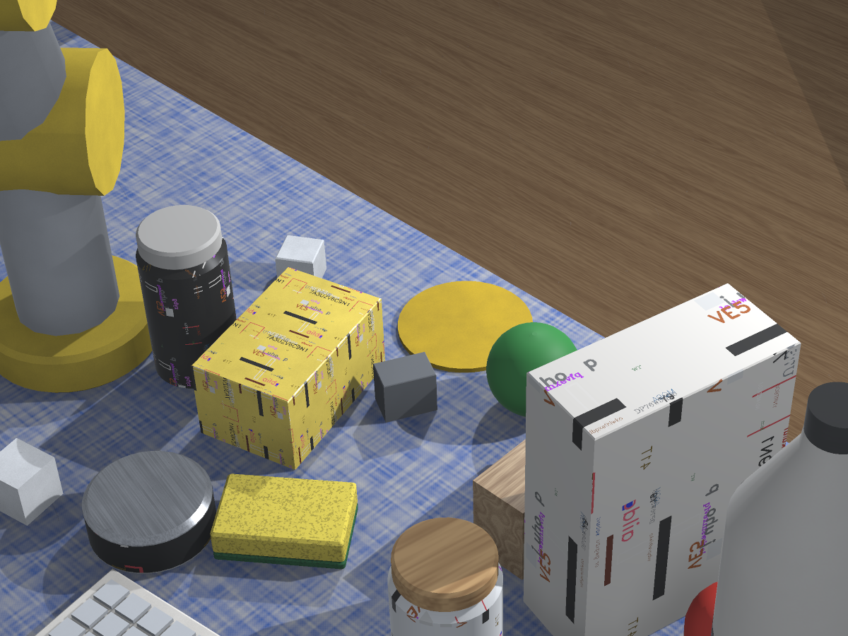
I'm checking: the block seen at (405, 386) further than 2000mm from the camera? Write 1 for yes and 0 for no.
Answer: 0
I'm checking: the jar seen at (445, 581) further than 1900mm from the camera? Write 1 for yes and 0 for no.
Answer: 0
I'm checking: the spot at (19, 486) further than 1800mm from the camera? Write 1 for yes and 0 for no.
Answer: 0
I'm checking: the sponge seen at (285, 521) further than 500mm from the camera? Write 1 for yes and 0 for no.
Answer: 1
I'm checking: the box seen at (647, 461) further than 2000mm from the camera? Write 1 for yes and 0 for no.
Answer: 0
I'm checking: the spot at (738, 427) further than 500mm from the camera? Write 1 for yes and 0 for no.
Answer: 1
Tell me if the spot at (793, 408) is beyond 5000mm from the camera. Write 1 for yes and 0 for no.
Answer: 0
